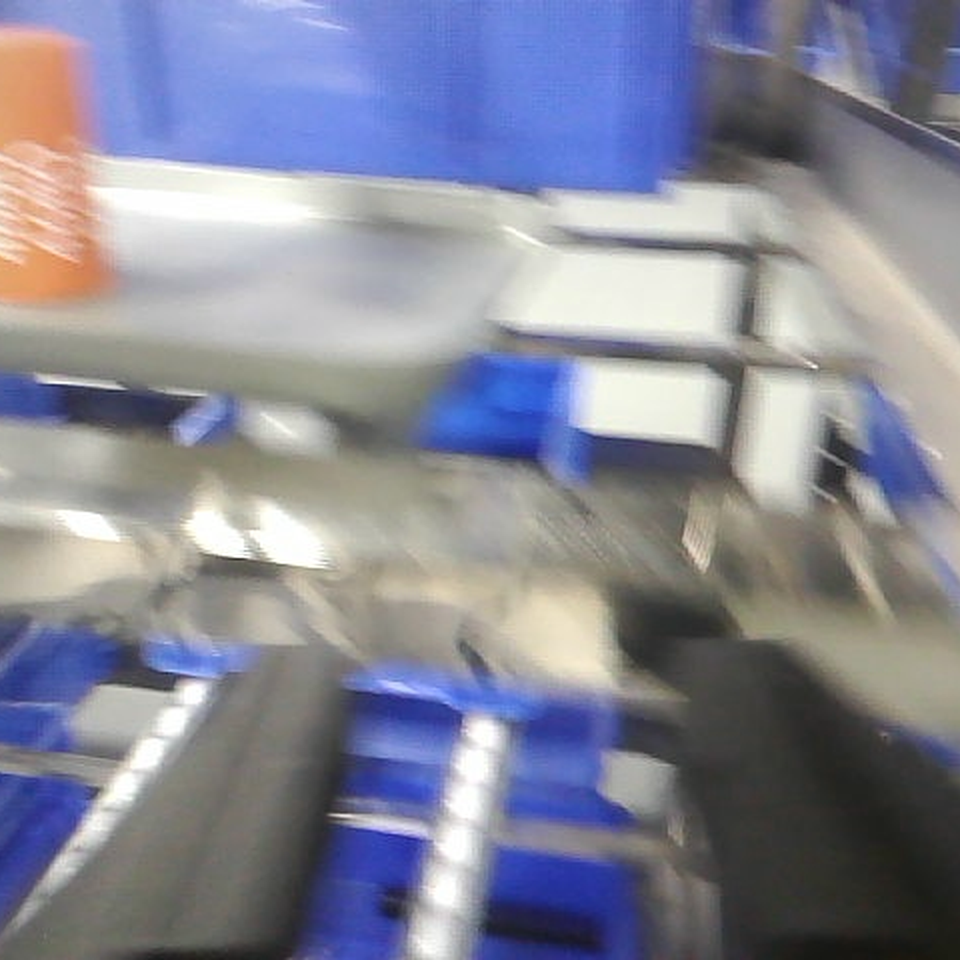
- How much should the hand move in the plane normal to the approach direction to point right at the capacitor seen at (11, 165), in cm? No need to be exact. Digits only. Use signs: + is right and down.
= (-16, -4)
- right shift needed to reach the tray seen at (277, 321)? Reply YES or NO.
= NO
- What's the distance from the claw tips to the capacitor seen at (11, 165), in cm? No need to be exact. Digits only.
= 28
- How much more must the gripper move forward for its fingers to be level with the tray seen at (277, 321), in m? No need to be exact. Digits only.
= 0.22
